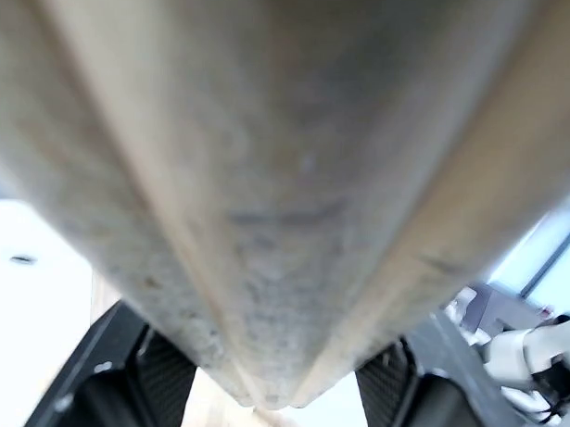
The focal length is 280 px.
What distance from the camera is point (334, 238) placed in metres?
0.037

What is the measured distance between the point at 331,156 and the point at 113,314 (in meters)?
0.058

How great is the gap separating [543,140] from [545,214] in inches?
0.41

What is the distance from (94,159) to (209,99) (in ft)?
0.051

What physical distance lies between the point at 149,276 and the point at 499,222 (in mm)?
50

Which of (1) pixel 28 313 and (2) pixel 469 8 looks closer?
(2) pixel 469 8

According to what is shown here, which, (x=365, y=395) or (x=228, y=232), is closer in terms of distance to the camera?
(x=228, y=232)

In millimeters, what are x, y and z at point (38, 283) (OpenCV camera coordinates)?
(-305, 87, 339)

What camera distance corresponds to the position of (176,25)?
1.00 inches

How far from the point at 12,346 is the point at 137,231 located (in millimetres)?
345

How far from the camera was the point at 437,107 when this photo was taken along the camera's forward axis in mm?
29

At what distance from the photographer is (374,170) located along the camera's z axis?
3.2 centimetres

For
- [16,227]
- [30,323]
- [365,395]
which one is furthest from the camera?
[16,227]

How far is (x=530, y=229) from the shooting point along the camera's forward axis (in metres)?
0.036

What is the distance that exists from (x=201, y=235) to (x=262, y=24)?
0.025m

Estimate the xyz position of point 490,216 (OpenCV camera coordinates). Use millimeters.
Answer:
(26, 0, 35)

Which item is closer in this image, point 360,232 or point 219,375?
point 360,232

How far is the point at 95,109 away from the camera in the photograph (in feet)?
0.096

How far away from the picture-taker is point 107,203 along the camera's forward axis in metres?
0.035

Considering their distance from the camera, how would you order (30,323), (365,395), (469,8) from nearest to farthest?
1. (469,8)
2. (365,395)
3. (30,323)

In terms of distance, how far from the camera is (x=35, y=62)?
0.087 feet

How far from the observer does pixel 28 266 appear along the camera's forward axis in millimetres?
356

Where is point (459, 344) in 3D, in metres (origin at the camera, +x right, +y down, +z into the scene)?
(0.034, 0.026, 0.054)
